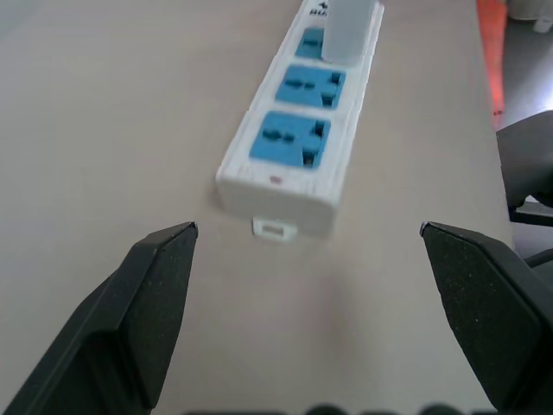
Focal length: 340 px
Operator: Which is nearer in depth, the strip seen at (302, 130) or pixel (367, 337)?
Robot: pixel (367, 337)
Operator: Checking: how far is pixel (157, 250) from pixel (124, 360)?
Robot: 2.4 cm
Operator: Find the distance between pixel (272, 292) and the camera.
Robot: 14.9 cm
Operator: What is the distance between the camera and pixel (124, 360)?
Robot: 6.1 cm
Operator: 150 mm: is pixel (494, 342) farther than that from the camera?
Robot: no
